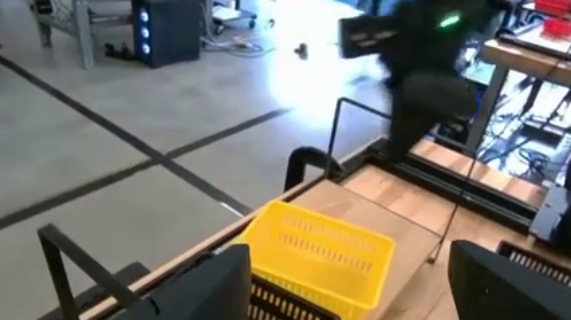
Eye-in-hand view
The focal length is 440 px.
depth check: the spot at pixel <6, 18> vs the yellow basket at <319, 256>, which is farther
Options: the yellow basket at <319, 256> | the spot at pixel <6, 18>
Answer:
the spot at pixel <6, 18>
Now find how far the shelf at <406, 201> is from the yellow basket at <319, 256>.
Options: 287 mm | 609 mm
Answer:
287 mm
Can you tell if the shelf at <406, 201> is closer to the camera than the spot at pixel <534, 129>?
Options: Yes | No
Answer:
Yes
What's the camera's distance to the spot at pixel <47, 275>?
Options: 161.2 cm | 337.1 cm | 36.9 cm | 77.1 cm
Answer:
161.2 cm
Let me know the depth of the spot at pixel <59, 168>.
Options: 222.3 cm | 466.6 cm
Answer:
222.3 cm
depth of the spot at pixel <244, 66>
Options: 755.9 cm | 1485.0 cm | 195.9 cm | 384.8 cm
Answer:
384.8 cm
